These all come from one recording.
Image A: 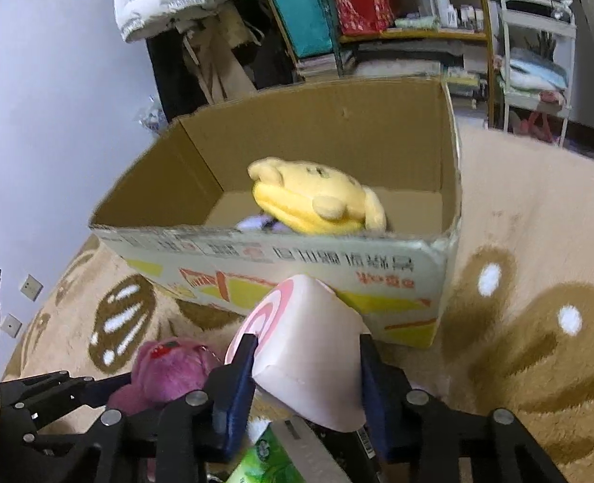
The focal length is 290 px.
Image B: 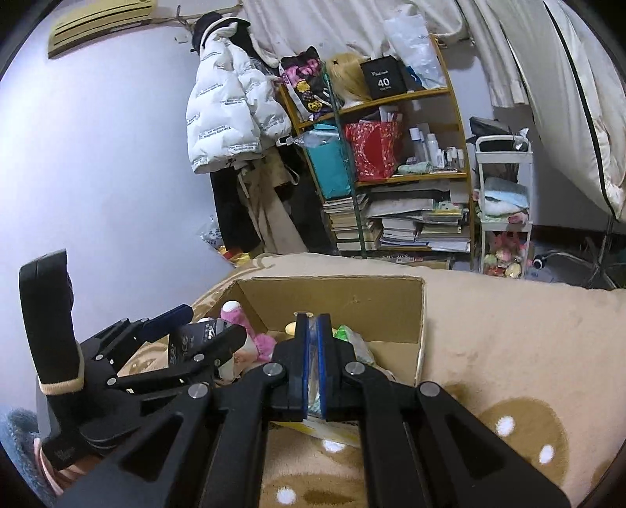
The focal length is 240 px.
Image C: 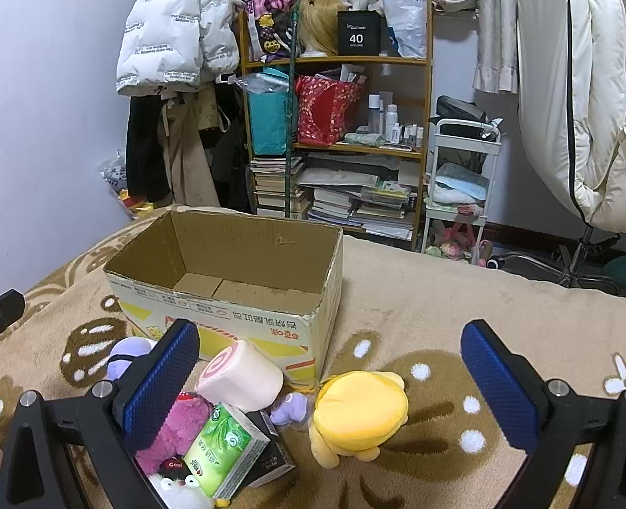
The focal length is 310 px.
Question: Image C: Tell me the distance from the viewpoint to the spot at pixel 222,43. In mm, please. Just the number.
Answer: 879

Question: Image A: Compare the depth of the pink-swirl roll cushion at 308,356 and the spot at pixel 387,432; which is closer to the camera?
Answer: spot at pixel 387,432

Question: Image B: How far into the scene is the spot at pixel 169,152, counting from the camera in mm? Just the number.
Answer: 1063

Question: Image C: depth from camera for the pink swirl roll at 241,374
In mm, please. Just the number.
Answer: 242

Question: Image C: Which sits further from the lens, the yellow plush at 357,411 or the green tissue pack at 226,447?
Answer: yellow plush

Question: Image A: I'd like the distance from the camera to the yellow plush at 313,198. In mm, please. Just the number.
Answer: 191

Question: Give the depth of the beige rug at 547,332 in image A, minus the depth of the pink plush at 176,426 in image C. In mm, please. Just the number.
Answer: -92

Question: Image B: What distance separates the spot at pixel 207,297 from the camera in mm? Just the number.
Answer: 592

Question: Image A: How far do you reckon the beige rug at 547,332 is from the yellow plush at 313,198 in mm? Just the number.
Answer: 186

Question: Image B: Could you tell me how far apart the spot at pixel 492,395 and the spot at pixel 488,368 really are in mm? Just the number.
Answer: 37

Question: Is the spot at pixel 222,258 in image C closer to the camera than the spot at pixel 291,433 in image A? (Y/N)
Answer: N

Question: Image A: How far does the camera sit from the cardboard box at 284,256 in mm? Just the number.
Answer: 122

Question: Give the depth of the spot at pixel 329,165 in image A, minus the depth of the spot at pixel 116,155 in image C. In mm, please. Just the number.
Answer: -902

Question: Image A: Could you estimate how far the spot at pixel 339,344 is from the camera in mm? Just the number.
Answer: 103

